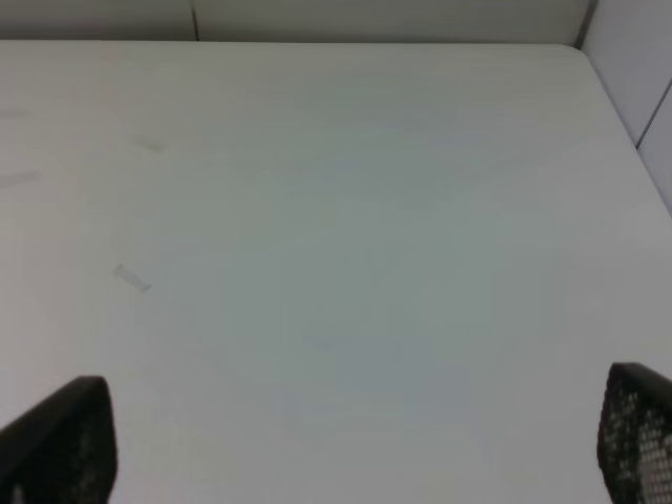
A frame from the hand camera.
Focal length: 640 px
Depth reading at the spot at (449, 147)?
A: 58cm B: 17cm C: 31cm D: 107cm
A
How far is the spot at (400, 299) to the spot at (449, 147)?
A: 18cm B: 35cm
A
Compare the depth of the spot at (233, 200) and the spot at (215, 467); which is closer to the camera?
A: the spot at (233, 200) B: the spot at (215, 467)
B
